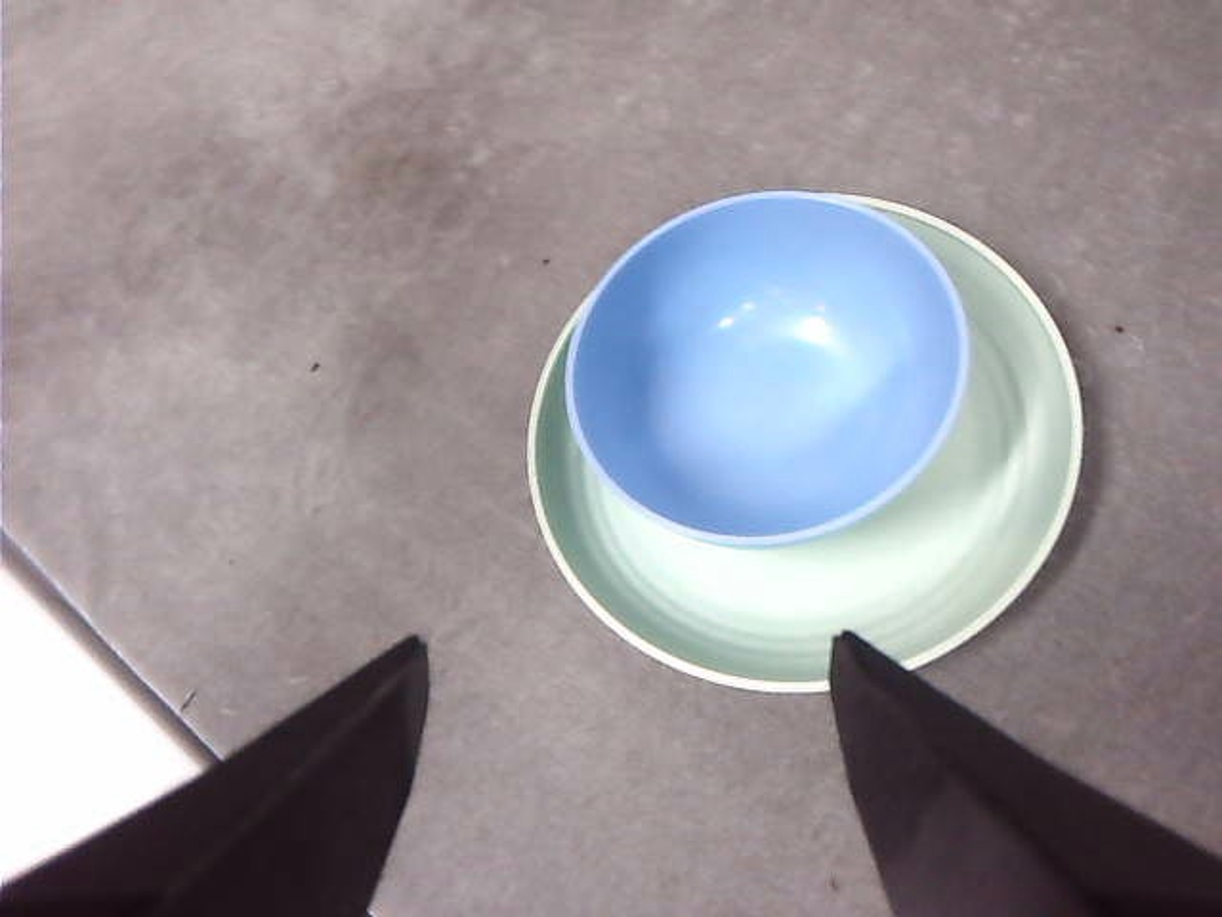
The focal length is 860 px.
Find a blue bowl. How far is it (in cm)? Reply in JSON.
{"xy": [766, 373], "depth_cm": 35.6}
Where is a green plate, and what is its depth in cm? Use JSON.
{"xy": [930, 568], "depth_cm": 30.7}
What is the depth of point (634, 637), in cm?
30.7
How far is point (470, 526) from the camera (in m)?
0.362
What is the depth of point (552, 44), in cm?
45.8
